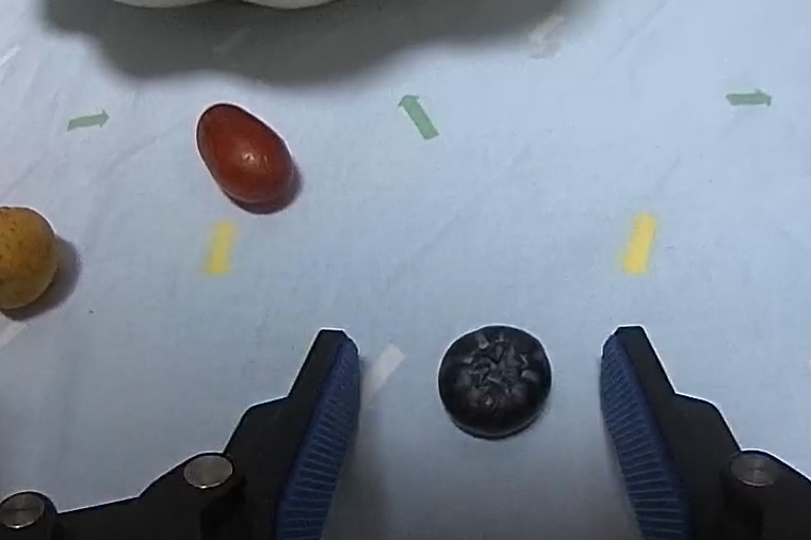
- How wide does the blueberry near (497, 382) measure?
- About 0.8 inches across.
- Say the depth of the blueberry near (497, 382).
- Depth: 4.5 inches.
